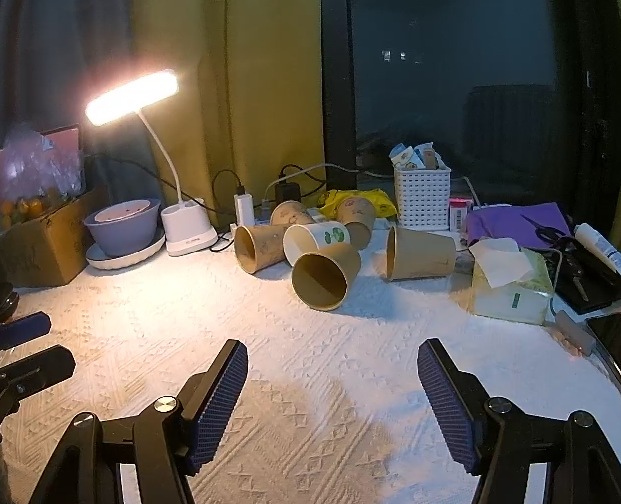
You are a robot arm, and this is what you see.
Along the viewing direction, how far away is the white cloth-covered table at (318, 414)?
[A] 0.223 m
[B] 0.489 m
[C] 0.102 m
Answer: A
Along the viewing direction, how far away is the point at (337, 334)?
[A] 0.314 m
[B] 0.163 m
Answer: A
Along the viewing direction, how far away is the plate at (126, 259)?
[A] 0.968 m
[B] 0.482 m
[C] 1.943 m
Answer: B
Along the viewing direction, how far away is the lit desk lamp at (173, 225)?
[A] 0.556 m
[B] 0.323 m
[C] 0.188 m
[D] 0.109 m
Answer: A
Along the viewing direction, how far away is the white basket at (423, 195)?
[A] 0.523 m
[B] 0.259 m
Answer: A
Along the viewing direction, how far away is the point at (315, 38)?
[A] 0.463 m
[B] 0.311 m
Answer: A
